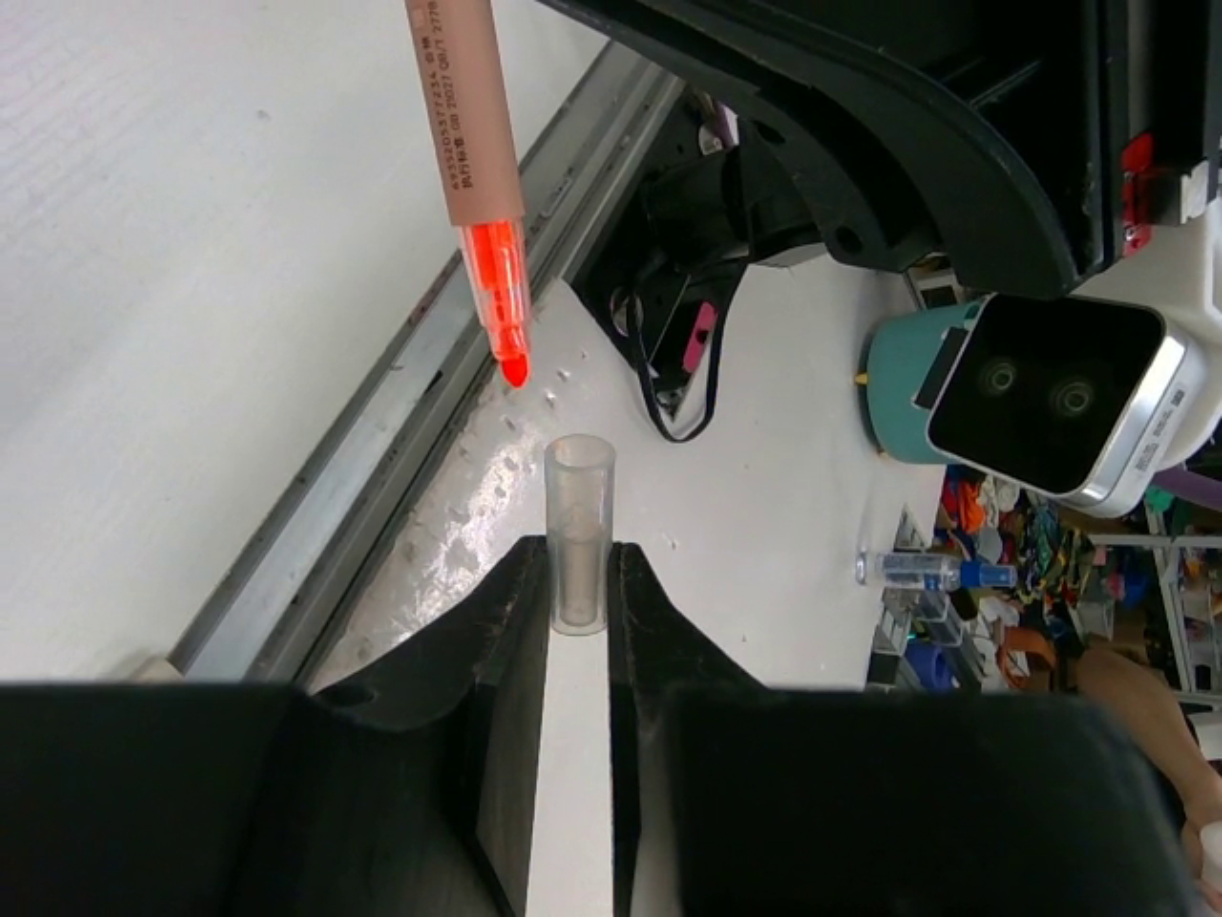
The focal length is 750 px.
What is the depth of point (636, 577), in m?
0.119
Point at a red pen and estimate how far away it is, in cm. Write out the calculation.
Location: (451, 29)
Edges: (445, 197), (520, 184)
Size in the image = √((520 - 445)² + (197 - 184)²) = 76 px
Actual size ≈ 1.0 cm
Depth = focal length · actual size / size in the image = 750 · 1.0 / 76 = 9.9 cm
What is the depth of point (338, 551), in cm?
31.2
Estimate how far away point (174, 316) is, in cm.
25.5
